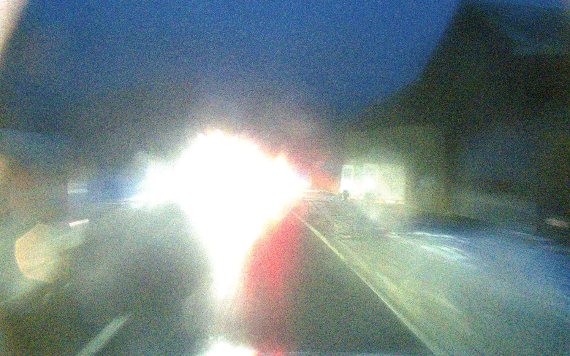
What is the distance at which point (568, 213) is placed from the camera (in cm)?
1176

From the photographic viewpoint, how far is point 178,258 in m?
8.81

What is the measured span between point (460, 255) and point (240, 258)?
393 cm

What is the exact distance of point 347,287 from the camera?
22.1 feet

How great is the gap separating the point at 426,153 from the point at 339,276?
18.7 metres

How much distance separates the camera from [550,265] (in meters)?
7.93

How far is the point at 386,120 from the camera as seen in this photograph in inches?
1205

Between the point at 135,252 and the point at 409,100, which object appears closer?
the point at 135,252

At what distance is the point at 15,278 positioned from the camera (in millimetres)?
4552

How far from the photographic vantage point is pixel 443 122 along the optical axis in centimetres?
2312

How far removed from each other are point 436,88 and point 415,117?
2.75 metres

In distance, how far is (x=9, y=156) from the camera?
184 inches

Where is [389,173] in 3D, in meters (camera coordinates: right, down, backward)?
(5.41, -0.07, -25.88)

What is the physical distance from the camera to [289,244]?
10706 mm

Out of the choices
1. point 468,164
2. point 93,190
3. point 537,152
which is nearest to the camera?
point 93,190

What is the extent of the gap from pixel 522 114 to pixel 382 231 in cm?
783

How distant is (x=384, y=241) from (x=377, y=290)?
432cm

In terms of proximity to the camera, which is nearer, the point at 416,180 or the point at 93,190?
the point at 93,190

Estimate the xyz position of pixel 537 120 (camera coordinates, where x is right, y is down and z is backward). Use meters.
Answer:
(9.00, -1.89, -17.42)

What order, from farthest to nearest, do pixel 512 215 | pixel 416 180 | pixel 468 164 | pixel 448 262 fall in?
1. pixel 416 180
2. pixel 468 164
3. pixel 512 215
4. pixel 448 262

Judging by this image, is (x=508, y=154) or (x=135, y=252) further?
(x=508, y=154)

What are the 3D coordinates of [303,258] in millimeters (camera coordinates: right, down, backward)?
(259, 1460, -8804)

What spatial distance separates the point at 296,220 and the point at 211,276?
947 cm
